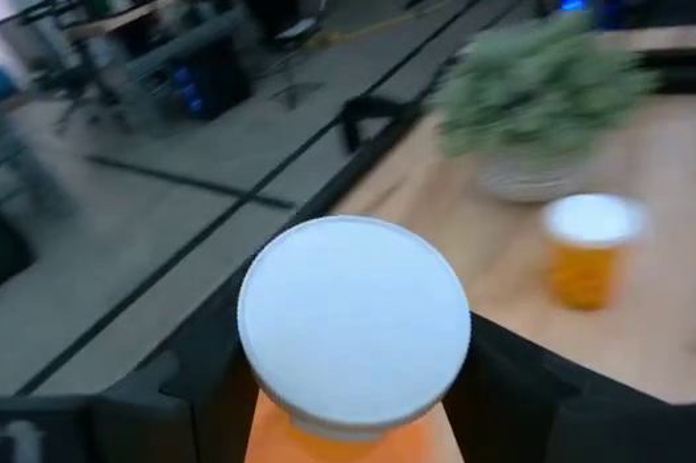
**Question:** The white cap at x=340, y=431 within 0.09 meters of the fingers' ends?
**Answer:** yes

